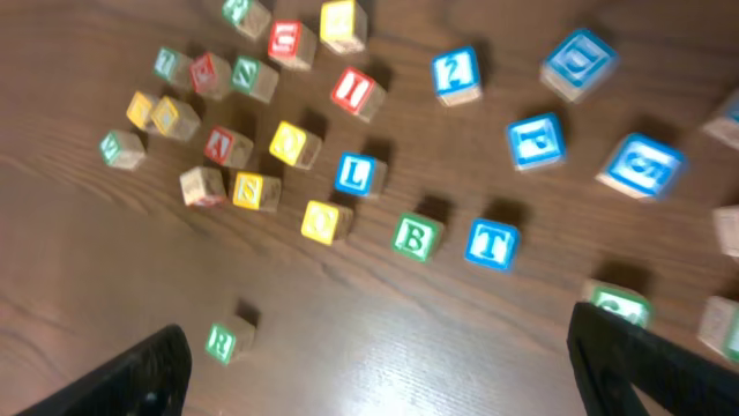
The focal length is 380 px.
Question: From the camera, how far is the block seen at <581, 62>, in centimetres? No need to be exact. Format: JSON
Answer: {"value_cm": 24}

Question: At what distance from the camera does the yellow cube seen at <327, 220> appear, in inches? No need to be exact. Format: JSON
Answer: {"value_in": 12}

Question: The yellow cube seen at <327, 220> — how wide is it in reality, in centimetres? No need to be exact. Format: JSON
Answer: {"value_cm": 4}

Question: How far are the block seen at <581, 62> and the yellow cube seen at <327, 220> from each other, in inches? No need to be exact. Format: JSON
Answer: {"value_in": 8}

